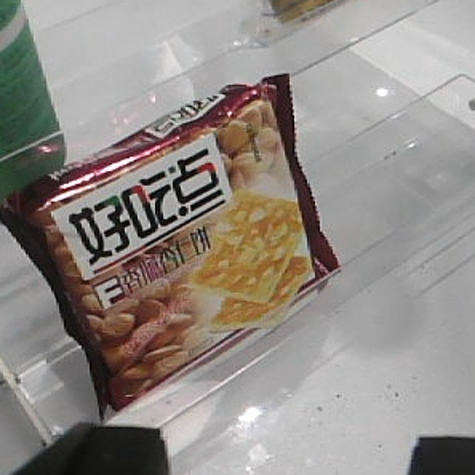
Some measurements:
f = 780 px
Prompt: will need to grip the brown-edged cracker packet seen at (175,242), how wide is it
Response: 14 centimetres.

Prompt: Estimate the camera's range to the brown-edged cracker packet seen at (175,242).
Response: 36 centimetres.

